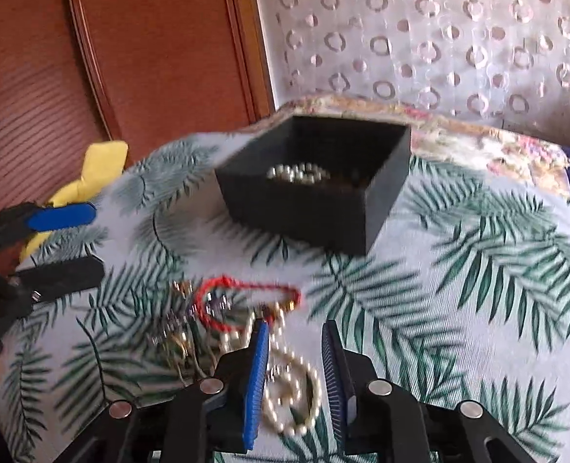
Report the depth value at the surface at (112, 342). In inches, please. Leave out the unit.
7.3

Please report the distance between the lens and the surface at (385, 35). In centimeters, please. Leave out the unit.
156.9

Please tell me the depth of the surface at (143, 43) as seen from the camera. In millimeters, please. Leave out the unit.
798

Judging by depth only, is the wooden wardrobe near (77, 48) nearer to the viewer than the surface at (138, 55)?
Yes

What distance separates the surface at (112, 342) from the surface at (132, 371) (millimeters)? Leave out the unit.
35

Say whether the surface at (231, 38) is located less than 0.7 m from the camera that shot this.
No

